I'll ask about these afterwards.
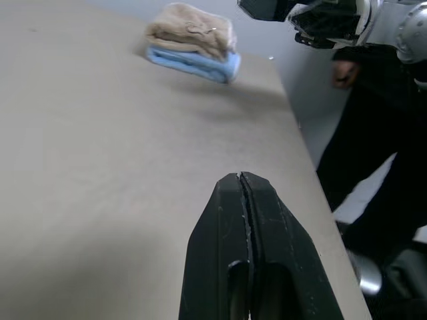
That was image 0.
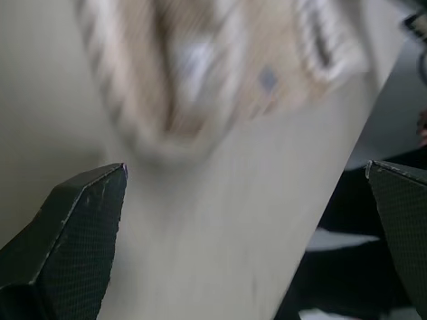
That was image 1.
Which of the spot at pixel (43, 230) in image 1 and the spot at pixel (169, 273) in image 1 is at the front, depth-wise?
The spot at pixel (43, 230) in image 1.
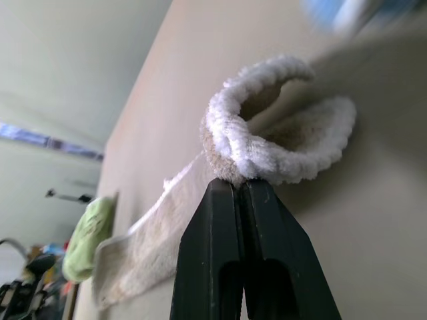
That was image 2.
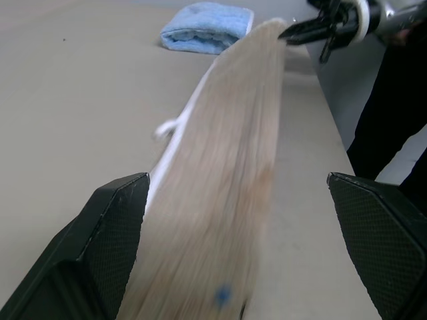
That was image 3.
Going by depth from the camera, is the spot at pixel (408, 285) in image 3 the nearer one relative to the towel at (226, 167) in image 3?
Yes.
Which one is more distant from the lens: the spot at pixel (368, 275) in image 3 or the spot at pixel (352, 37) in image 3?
The spot at pixel (352, 37) in image 3.
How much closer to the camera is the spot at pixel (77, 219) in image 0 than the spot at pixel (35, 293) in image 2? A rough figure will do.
18 centimeters.
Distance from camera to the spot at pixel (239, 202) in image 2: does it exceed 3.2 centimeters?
Yes.
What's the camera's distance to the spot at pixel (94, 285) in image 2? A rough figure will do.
37 centimeters.
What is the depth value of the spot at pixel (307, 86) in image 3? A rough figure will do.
40 centimeters.
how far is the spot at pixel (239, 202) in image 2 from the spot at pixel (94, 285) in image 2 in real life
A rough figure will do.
38 centimeters.
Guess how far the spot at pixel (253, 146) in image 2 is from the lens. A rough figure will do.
8 centimeters.
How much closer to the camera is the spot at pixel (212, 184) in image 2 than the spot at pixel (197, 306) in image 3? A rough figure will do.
8 centimeters.
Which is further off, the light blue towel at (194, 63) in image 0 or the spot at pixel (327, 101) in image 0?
The spot at pixel (327, 101) in image 0.
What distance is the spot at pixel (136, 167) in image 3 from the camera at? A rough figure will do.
25 centimeters.
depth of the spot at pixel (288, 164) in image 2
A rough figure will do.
8 centimeters.
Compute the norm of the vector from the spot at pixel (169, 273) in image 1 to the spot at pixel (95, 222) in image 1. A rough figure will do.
6 centimeters.
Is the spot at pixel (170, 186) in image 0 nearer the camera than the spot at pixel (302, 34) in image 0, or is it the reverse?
The spot at pixel (170, 186) in image 0.
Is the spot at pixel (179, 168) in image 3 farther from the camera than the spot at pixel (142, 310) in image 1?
Yes.
